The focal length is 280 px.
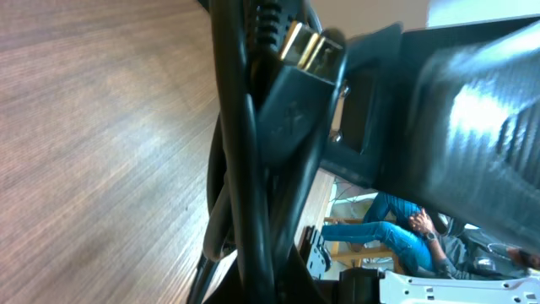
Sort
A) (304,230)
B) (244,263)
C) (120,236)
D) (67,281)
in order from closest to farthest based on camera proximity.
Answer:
(244,263) → (67,281) → (120,236) → (304,230)

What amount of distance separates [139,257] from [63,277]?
0.070 metres

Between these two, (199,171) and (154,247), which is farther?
(199,171)

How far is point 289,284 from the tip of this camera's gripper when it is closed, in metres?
0.034

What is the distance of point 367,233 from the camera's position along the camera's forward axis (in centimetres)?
153.7

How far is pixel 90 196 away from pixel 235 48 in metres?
0.280

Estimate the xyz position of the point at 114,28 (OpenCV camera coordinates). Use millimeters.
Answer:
(-196, -156, 340)

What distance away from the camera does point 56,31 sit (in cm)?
28.4

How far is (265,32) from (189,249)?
338 mm

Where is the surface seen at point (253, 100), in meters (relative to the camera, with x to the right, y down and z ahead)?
(-0.004, -0.013, 0.067)

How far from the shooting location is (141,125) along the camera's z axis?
1.109 ft

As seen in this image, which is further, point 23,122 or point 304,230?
point 304,230

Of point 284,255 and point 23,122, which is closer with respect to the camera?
point 284,255

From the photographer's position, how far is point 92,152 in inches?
11.22

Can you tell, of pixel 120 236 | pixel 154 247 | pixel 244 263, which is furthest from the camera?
pixel 154 247

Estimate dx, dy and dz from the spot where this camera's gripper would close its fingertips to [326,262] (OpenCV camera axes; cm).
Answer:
(11.8, 19.8, 48.2)

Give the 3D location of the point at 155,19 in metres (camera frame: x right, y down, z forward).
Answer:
(-0.168, -0.196, 0.397)

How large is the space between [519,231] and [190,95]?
1.348 ft

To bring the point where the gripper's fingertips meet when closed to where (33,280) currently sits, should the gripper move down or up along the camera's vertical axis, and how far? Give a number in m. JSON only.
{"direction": "down", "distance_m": 0.072}

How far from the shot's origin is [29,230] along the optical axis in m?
0.230

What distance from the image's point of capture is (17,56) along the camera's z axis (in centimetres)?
25.3

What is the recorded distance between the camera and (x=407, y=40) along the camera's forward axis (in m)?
0.098

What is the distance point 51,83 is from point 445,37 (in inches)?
13.03

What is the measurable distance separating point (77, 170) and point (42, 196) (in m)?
0.037

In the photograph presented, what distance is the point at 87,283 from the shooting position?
0.835ft

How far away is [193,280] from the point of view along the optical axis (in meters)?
0.345

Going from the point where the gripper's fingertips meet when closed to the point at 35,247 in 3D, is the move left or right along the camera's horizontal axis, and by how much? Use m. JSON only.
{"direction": "left", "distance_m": 0.200}
